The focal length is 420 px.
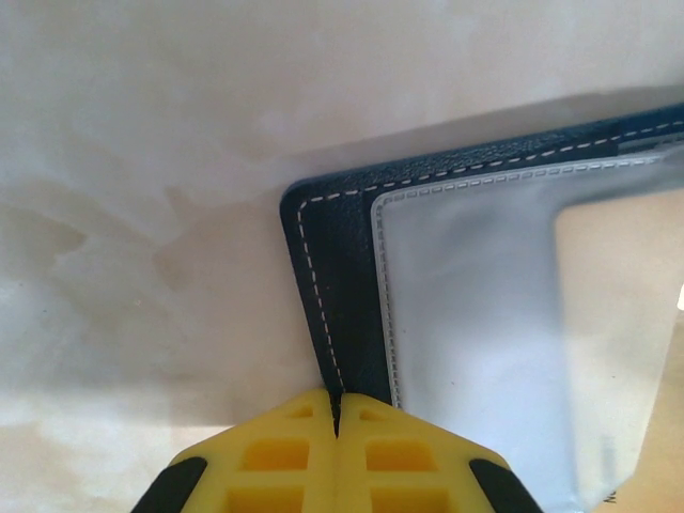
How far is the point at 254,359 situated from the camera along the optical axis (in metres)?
0.087

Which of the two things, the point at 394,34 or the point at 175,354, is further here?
the point at 175,354

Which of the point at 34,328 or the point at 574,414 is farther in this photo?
the point at 574,414

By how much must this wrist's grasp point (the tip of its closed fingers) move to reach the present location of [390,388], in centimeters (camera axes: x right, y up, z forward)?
(1.2, 0.5, 0.1)

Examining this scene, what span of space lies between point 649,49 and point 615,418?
0.091 meters

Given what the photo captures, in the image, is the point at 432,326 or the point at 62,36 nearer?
the point at 62,36

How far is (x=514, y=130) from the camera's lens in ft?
0.237

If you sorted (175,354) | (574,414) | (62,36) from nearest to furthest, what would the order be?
1. (62,36)
2. (175,354)
3. (574,414)

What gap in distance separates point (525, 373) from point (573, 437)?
0.102 feet

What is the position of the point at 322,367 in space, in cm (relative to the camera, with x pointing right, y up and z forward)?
(-0.3, -2.3, 8.9)

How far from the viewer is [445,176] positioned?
74mm

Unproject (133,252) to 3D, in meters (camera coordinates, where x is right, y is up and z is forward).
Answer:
(-0.036, 0.001, 0.074)

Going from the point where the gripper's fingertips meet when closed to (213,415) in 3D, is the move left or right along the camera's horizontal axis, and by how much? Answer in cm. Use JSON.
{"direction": "left", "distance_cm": 2.8}

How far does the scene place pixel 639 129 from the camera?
7.4cm

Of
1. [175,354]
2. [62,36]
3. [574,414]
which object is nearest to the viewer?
[62,36]

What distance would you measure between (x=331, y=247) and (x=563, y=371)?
6.7cm

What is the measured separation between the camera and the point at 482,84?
6.8 centimetres

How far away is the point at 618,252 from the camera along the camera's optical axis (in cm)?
8.8

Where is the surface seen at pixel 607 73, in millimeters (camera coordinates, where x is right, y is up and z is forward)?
(46, 31, 70)

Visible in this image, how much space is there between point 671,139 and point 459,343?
2.17 inches

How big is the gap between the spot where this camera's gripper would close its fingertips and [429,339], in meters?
0.026

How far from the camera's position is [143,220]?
7.2 cm

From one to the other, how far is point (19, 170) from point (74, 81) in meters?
0.017

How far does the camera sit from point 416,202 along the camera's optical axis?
76 mm

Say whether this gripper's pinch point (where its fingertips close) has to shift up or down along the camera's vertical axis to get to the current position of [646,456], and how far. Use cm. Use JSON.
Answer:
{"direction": "down", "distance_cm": 2.2}

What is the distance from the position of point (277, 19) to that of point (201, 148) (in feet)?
0.074

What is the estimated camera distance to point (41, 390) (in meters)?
0.084
